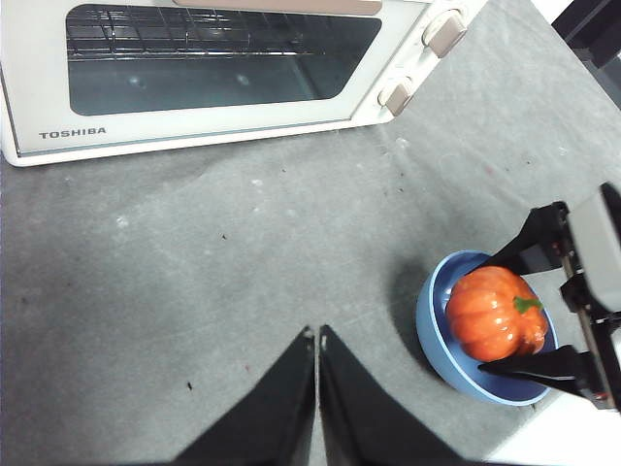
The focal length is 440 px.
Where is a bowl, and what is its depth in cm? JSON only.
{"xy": [438, 339], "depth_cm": 35.3}
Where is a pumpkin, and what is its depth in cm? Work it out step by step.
Pixel: (494, 313)
Opposite edges: (447, 322), (540, 303)
Apparent size = sqrt((540 - 447)**2 + (322 - 303)**2) = 95 px
Real size ~ 7.4 cm
Depth = focal length * real size / apparent size = 440 * 7.4 / 95 = 34.3 cm
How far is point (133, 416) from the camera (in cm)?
28.8
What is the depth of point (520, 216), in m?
0.563
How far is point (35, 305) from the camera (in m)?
0.294
